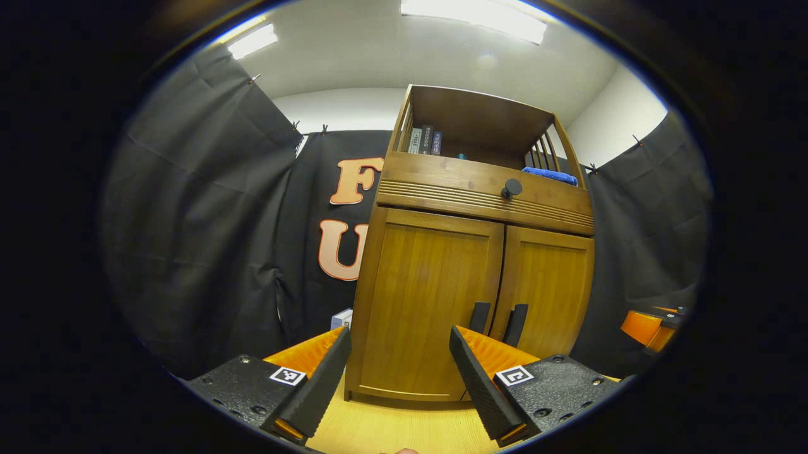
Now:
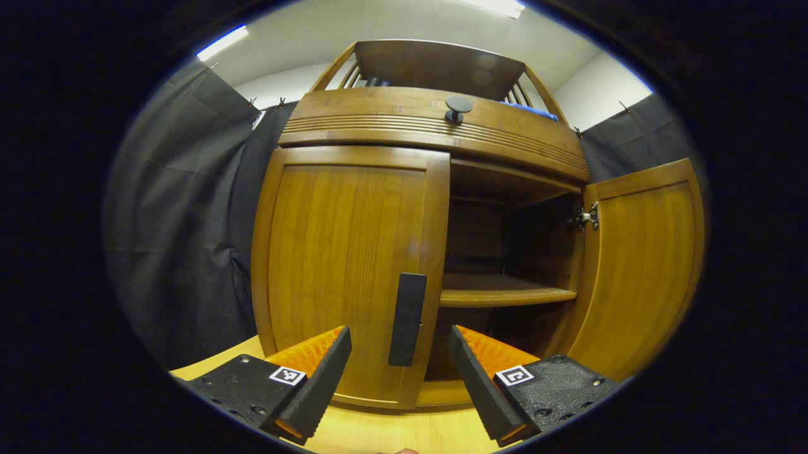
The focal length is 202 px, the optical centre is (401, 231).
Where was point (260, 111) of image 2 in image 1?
[302, 135]
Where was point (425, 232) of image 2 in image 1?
[486, 277]
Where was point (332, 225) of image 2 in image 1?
[427, 271]
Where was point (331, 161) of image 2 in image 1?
[423, 224]
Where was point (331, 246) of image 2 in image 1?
[425, 285]
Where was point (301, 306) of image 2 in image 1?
[396, 327]
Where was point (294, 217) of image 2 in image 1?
[397, 264]
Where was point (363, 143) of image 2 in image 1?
[447, 212]
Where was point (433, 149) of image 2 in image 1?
[493, 220]
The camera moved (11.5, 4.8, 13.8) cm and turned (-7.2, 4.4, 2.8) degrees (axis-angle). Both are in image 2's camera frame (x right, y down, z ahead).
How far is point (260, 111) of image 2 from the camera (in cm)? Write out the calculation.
In image 1: (302, 135)
Lens distortion: too large to triangulate
Depth by eye ≈ 84.4 cm
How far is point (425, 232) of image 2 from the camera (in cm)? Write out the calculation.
In image 1: (486, 277)
Lens distortion: too large to triangulate
Depth by eye ≈ 26.0 cm
